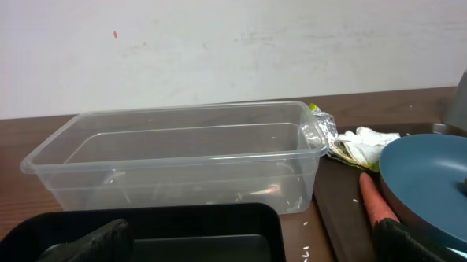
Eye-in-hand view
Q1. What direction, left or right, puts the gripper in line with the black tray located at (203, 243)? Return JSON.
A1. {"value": "left"}

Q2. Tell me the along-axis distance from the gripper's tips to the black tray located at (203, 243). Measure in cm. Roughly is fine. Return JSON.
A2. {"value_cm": 13}

